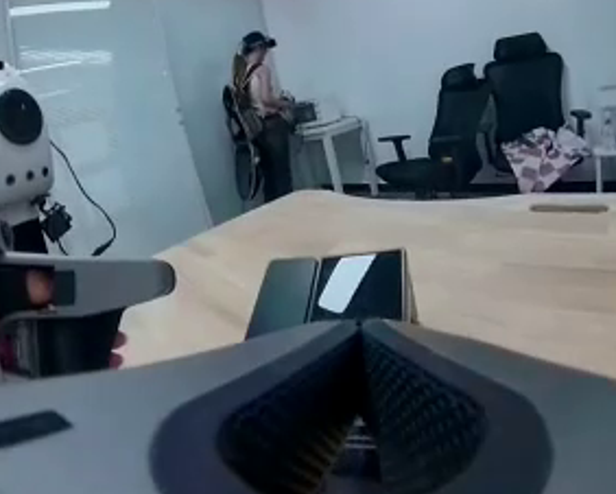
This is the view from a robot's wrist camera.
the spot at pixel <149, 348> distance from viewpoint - 404 mm
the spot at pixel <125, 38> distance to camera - 2129 mm
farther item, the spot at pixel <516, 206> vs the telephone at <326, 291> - the spot at pixel <516, 206>
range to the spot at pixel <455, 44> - 1898 mm
